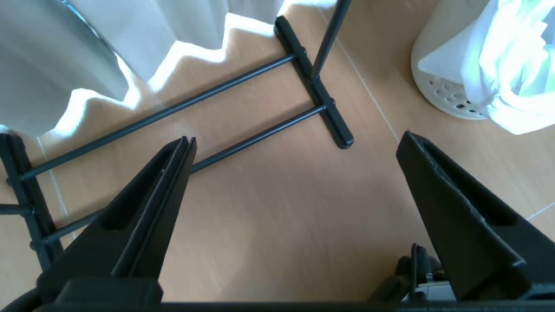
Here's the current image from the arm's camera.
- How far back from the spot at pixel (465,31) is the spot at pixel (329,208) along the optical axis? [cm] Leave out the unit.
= 21.1
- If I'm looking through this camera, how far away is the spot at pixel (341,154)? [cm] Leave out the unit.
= 73.7
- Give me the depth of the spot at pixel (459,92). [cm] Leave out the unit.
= 66.9
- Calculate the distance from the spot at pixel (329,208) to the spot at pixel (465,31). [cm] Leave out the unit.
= 45.7
